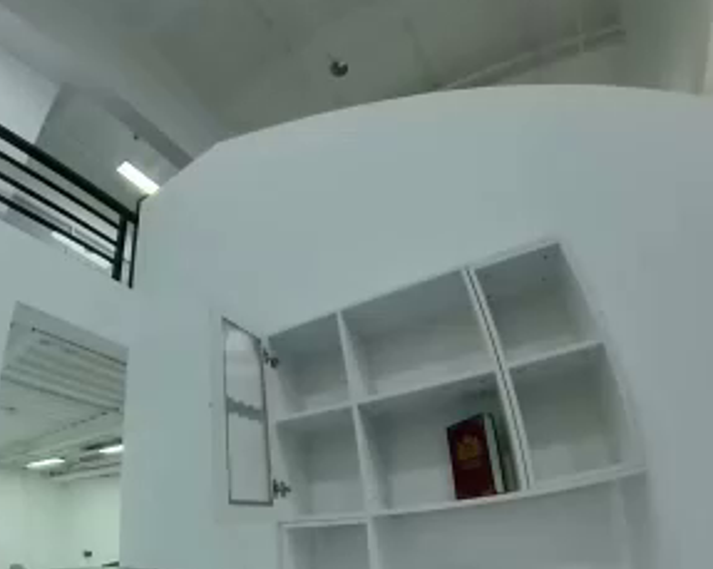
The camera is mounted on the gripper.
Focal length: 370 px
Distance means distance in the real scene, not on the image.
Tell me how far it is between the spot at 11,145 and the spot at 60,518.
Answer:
Around 6.72 meters, point to point.
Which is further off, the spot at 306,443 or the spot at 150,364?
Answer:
The spot at 150,364 lies farther out.
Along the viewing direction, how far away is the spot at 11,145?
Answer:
Close to 2.00 meters.
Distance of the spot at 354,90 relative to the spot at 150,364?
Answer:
That's roughly 4.48 meters.
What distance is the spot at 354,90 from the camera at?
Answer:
Around 5.05 meters.
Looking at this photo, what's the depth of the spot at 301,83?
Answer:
4.79 meters from the camera.
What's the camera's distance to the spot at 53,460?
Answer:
Maybe 4.32 meters.
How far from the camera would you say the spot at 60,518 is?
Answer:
4.55 meters, roughly.
